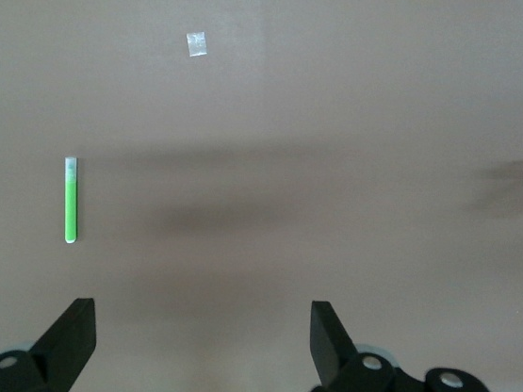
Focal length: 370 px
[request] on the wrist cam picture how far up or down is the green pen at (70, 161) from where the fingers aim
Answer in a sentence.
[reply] I'd say 4.2 centimeters up.
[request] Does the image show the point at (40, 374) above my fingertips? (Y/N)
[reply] N.
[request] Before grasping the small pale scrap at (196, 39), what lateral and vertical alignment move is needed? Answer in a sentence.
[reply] Translate 3.2 centimeters to the left and 21.1 centimeters up.
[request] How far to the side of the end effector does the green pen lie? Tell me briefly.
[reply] Just about 21.9 centimeters to the left.
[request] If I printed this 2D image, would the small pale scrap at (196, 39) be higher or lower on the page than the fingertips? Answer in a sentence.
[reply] The small pale scrap at (196, 39) is higher in the 2D image.
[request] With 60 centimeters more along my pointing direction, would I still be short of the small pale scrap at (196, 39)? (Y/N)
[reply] N
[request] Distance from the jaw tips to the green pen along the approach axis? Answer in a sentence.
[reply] The green pen is 37.0 centimeters ahead.
